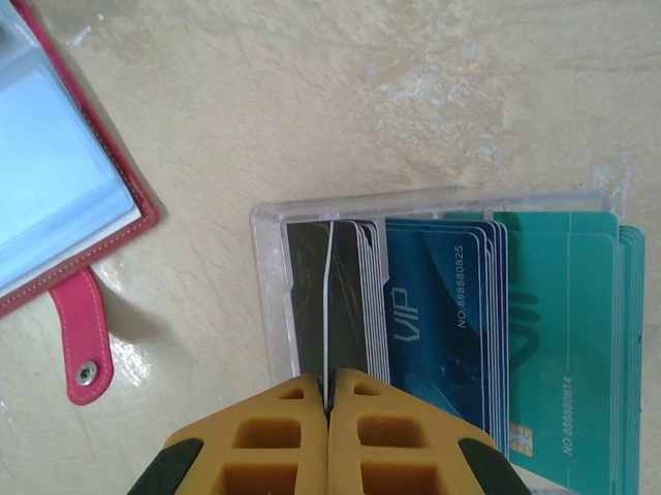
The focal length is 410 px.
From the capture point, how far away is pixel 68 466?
0.657ft

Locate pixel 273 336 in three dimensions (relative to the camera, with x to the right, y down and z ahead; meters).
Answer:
(-0.026, 0.043, 0.191)

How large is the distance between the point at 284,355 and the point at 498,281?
0.11 meters

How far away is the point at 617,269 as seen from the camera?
0.372 ft

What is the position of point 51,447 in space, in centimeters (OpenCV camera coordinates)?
(-13.6, 10.0, 19.8)

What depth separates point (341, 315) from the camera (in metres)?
0.14

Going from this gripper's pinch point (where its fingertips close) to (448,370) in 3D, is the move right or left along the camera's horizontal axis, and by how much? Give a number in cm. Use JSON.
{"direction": "right", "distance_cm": 4.1}

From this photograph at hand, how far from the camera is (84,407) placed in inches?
7.69

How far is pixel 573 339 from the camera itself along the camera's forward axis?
124 millimetres

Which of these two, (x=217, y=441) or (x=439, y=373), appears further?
(x=439, y=373)

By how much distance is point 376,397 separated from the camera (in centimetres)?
7.7

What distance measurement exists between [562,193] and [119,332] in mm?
214

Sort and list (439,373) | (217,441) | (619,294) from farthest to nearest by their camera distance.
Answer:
(439,373), (619,294), (217,441)

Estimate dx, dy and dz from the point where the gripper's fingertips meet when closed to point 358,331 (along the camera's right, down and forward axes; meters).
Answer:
(0.010, -0.005, 0.043)

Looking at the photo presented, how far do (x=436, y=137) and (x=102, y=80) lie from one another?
0.14m

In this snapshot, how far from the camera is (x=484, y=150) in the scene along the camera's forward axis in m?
0.18

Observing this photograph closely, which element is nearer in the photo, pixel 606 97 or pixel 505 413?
pixel 505 413

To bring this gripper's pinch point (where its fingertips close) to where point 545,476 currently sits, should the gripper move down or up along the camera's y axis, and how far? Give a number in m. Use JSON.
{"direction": "down", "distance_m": 0.046}

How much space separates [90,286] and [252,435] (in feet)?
0.48

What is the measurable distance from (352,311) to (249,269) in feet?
0.22

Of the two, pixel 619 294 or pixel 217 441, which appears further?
pixel 619 294

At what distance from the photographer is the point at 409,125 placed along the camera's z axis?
0.18 meters

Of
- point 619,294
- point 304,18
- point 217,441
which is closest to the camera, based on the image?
point 217,441

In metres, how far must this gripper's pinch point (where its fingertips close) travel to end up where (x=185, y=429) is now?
0.04

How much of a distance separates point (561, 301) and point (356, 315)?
0.209 feet

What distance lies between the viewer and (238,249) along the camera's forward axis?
0.18 meters

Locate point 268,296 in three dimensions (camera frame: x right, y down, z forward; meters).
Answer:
(-0.028, 0.024, 0.188)
